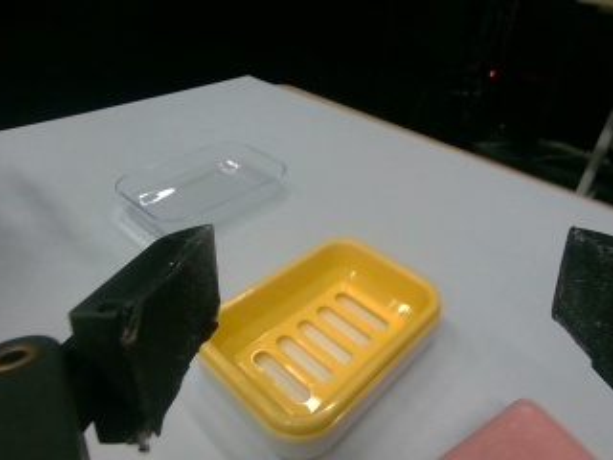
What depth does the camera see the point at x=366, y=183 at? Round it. Roughly 17 in from the viewpoint.
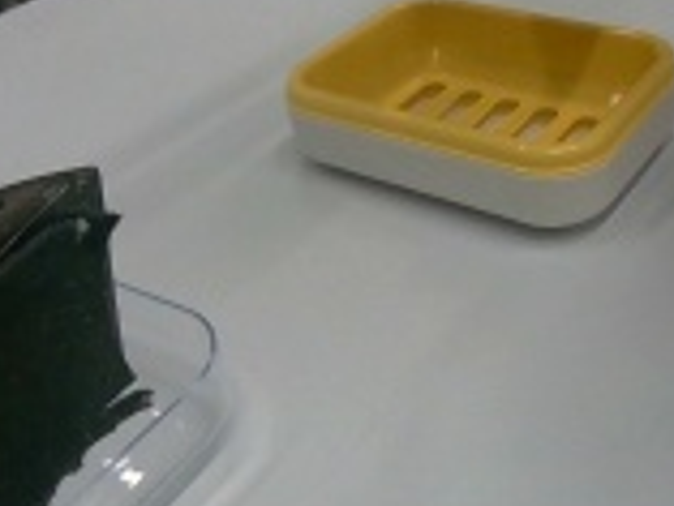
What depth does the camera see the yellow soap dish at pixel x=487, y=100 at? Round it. Roughly 14 in from the viewpoint.
